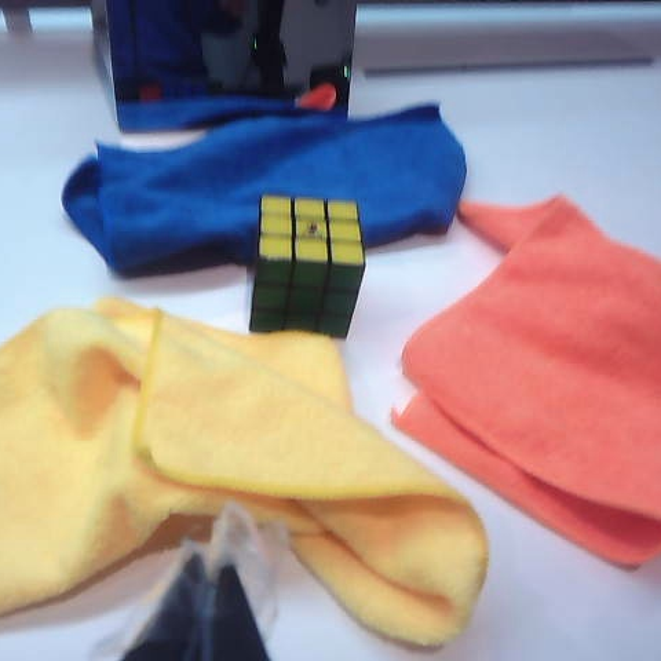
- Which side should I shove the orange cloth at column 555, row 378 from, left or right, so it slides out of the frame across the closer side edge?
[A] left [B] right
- [A]
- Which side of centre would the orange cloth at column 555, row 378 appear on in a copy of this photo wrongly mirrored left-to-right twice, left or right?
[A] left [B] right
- [B]
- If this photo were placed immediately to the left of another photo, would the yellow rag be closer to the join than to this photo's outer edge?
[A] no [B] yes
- [A]
